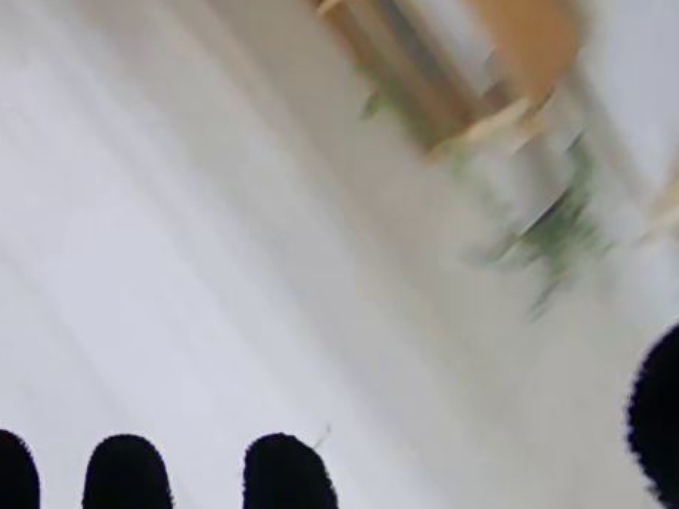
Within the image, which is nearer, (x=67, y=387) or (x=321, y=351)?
(x=67, y=387)

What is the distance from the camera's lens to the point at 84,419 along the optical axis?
1.165ft

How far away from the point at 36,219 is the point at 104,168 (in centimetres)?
4.7

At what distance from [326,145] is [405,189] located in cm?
5.7

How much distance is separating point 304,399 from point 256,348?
3.7cm

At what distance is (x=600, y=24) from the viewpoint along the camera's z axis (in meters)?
0.720

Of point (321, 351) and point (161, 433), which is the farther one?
point (321, 351)

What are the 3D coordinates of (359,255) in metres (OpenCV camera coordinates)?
(0.009, 0.001, 0.471)

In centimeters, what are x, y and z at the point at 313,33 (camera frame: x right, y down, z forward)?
(-1.8, -13.2, 50.3)

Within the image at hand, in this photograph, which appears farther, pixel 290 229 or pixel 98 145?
pixel 290 229

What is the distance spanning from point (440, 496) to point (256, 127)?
228 millimetres

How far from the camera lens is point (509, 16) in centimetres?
61.7

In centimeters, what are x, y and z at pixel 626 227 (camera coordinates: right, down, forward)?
(19.6, -1.6, 63.8)

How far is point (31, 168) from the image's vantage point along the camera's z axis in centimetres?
37.7

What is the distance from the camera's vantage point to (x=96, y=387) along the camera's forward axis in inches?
14.31

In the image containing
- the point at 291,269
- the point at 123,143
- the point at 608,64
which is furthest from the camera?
the point at 608,64

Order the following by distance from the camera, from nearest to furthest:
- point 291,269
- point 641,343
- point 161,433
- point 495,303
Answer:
point 161,433, point 291,269, point 495,303, point 641,343

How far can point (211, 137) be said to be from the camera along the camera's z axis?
0.440 m

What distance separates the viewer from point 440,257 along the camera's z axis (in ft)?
1.660

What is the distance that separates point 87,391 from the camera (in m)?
0.360

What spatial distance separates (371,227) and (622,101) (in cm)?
32.1

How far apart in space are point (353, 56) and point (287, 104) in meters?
0.064

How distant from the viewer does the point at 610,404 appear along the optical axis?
0.564 metres
